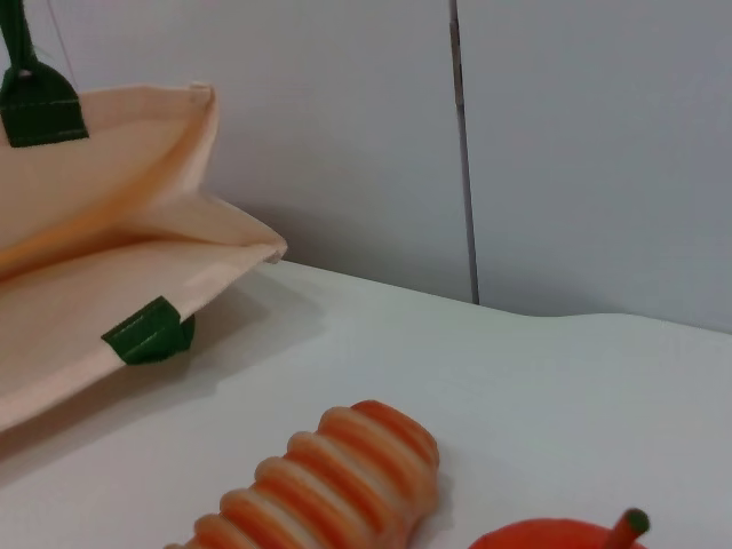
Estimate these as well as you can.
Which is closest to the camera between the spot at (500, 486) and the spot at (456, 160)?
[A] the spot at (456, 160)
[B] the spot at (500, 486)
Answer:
B
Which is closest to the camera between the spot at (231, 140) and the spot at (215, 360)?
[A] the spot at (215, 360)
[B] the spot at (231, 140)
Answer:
A
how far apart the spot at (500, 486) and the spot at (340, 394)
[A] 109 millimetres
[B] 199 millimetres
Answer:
A
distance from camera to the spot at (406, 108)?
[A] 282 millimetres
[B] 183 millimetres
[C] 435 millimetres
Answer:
C
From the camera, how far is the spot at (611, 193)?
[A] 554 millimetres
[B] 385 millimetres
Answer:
B
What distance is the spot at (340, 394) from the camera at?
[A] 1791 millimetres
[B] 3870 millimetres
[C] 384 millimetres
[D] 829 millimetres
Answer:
C
